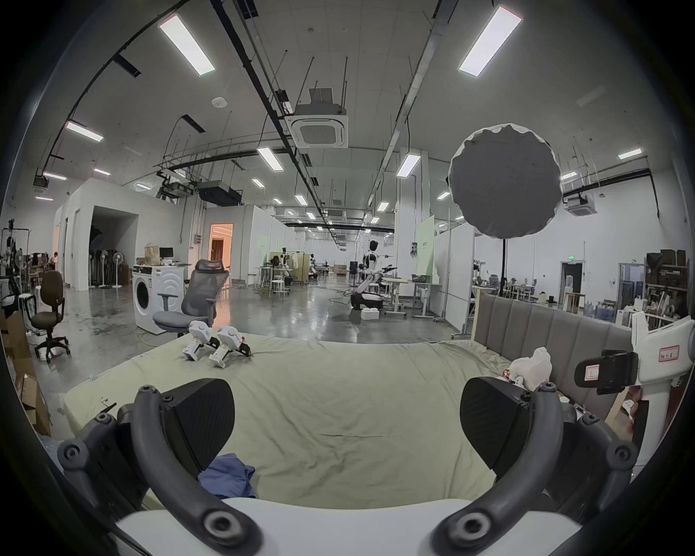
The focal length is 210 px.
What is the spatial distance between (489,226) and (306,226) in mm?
6854

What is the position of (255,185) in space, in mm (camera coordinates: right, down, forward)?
(-3616, -3605, 6953)

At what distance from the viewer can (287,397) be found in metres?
0.649

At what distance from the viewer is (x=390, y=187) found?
22.748 feet

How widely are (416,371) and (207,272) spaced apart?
2251mm

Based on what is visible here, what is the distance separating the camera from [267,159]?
4146 millimetres

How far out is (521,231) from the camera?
3.634ft

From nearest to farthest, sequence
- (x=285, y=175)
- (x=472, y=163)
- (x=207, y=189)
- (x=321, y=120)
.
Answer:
(x=472, y=163)
(x=321, y=120)
(x=207, y=189)
(x=285, y=175)

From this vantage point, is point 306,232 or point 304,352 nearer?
point 304,352

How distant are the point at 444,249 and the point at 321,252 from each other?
4.844m

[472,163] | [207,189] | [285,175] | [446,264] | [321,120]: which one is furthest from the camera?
[285,175]

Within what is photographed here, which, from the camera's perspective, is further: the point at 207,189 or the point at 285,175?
the point at 285,175

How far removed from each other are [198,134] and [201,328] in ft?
24.384

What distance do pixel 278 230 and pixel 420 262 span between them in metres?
5.403

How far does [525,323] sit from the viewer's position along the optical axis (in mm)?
809

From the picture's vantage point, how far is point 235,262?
257.12 inches

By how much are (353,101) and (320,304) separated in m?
5.255

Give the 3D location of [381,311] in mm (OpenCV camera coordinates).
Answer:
(705, 699, 4211)

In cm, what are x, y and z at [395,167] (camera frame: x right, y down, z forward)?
(166.7, -386.9, 636.2)

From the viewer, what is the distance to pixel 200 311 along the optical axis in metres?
1.704

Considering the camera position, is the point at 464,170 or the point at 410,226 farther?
the point at 410,226

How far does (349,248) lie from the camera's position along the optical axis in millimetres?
7690

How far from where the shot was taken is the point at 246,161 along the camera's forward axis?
614.0cm
